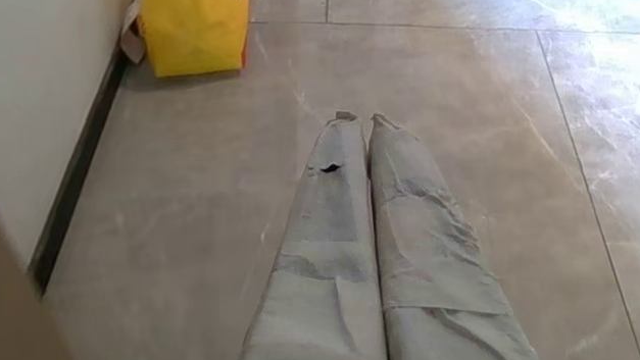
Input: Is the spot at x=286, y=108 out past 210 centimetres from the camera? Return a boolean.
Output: false
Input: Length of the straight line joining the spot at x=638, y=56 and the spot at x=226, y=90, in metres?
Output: Around 0.774 metres, point to point.
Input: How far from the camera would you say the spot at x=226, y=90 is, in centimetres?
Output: Maybe 116.9 centimetres.
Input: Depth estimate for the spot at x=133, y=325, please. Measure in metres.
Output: 0.848 metres or so.
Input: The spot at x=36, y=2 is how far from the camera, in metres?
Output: That's 0.853 metres.
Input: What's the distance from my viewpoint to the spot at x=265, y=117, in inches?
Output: Around 44.1 inches.
